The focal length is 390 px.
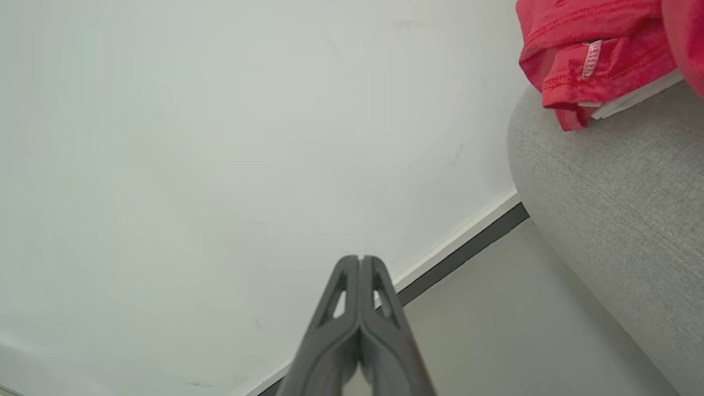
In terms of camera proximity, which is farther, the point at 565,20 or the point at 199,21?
the point at 199,21

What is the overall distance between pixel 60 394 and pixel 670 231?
4.186 ft

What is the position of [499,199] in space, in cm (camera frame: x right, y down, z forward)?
(28.2, 0.3, 74.0)

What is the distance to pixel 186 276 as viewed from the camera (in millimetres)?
788

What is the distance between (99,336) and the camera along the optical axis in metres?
0.853

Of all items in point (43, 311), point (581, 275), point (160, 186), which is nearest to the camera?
point (581, 275)

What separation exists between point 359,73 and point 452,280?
1.477 feet

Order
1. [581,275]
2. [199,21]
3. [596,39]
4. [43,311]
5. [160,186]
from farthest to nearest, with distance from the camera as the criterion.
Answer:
[43,311], [160,186], [199,21], [581,275], [596,39]

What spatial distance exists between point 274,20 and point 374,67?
16.0 cm

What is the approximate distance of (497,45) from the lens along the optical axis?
2.027 ft

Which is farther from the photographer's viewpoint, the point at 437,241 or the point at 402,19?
the point at 437,241

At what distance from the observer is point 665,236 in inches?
8.51

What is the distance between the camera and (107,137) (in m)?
0.657

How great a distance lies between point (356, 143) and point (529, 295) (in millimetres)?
396

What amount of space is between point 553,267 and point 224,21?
647 mm

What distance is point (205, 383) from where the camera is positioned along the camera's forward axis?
36.90 inches

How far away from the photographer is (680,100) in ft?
0.782

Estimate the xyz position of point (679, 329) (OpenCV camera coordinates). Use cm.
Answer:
(19.0, 7.5, 20.7)

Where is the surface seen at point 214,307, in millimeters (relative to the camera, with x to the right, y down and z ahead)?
(-302, 237, 827)

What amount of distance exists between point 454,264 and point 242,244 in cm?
43.7

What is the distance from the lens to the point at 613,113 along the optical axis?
0.282 meters

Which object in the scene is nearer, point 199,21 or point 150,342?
point 199,21

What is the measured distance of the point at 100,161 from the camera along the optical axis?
26.57 inches
